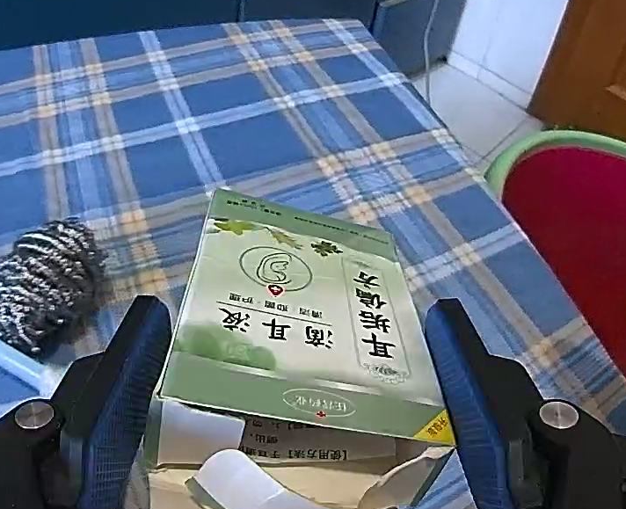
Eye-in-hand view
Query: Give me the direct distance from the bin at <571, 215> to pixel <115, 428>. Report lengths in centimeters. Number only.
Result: 46.1
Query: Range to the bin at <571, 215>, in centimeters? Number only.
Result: 45.6
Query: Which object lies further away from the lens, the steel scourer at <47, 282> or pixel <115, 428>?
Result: steel scourer at <47, 282>
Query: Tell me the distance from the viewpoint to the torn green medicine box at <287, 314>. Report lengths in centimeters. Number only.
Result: 11.5
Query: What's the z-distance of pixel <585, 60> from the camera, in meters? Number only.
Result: 1.118
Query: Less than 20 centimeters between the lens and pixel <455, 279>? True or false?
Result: False.
